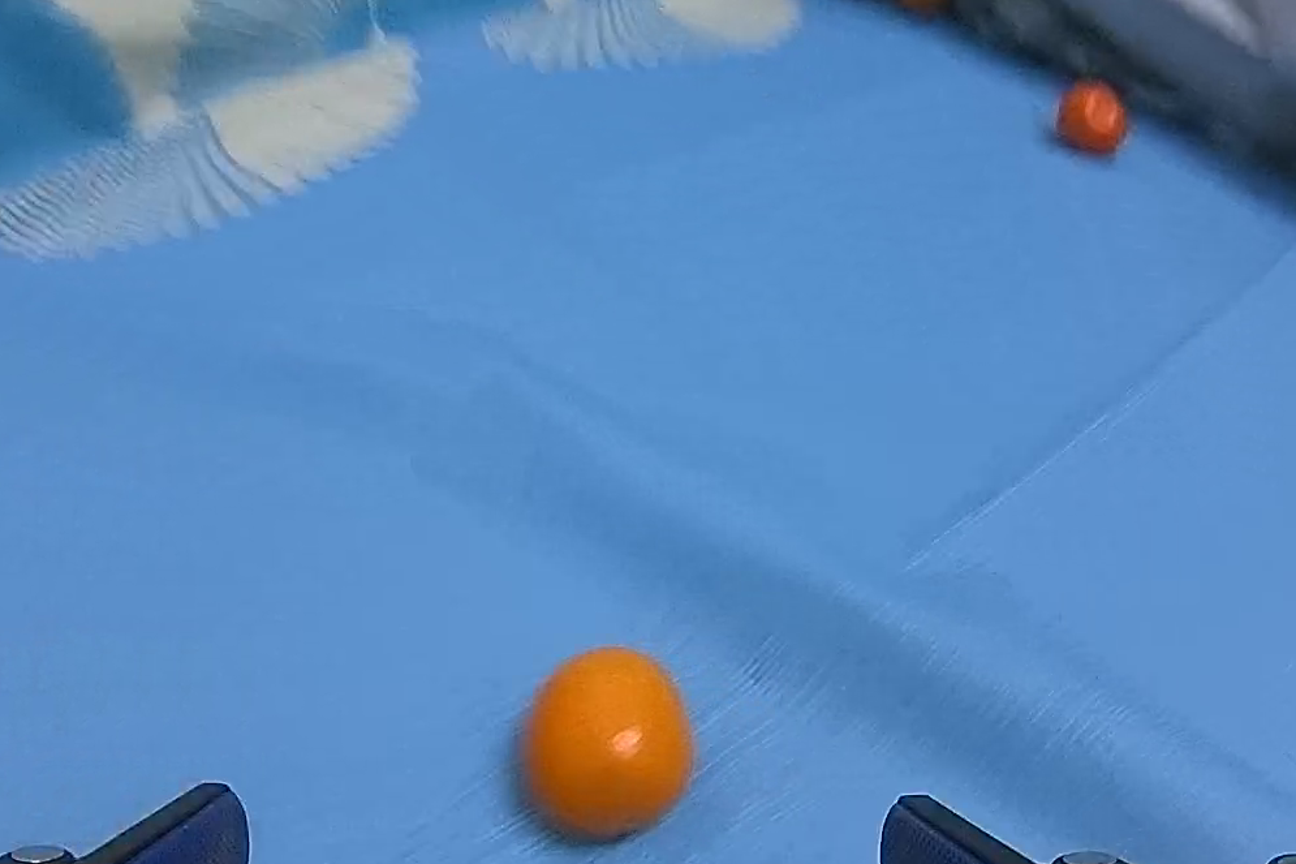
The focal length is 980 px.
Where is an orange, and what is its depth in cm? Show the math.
Location: (607, 733)
Endpoints: (573, 658), (635, 828)
Size in pixels = √((635 − 573)² + (828 − 658)²) = 181 px
Actual size ≈ 3.7 cm
Distance from the camera = focal length × actual size ÷ size in pixels = 980 × 3.7 ÷ 181 = 20.0 cm
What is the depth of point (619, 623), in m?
0.24
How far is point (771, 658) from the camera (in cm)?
22.8
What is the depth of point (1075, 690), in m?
0.21
